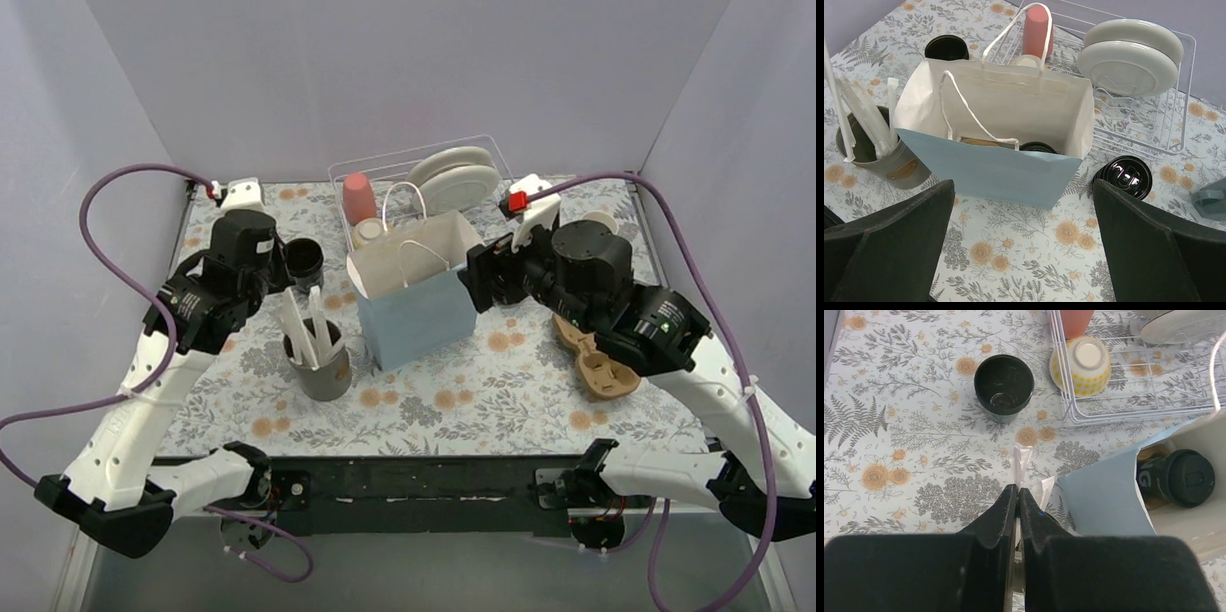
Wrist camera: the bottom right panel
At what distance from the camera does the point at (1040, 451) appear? Somewhere near 470 mm.
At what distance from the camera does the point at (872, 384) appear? Somewhere near 454 mm.
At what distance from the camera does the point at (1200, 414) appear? Somewhere near 518 mm.
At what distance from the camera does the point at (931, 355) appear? Somewhere near 475 mm.
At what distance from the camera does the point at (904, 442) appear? Somewhere near 445 mm.
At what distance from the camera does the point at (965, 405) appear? Somewhere near 467 mm.
